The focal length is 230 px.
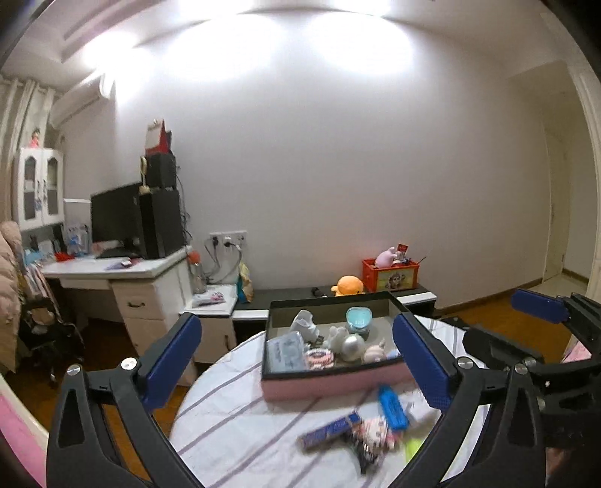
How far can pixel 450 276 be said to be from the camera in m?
1.528

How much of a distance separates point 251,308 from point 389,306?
34.74 inches

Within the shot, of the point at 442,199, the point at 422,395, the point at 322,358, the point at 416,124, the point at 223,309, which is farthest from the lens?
the point at 442,199

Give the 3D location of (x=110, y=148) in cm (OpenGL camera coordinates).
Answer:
(-141.1, 75.9, -122.6)

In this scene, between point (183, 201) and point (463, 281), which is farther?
point (463, 281)

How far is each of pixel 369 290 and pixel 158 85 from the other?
2.041m

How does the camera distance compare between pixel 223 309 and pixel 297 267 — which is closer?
pixel 223 309

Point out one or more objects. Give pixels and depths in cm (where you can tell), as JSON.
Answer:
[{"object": "white desk", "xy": [112, 270], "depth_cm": 88.7}, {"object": "pig doll", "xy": [375, 353], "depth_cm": 31.7}, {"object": "clear dental flosser case", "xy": [285, 353]}, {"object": "pink-walled box", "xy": [331, 386], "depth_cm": 27.8}, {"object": "round striped table", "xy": [233, 424], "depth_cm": 23.2}, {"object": "silver ball", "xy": [351, 347], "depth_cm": 34.6}]

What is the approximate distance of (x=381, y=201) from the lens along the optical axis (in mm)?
1393

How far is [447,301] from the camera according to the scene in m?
1.572

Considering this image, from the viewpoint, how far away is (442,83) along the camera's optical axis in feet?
3.949

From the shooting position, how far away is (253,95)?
1219 mm

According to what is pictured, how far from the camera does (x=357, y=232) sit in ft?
4.684

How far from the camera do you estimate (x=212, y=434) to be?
20.9 centimetres

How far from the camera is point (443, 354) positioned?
6.7cm

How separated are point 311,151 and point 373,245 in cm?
71.1

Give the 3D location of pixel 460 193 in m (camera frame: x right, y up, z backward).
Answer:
(1.261, 0.409, -1.399)

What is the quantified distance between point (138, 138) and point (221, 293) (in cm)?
124.5
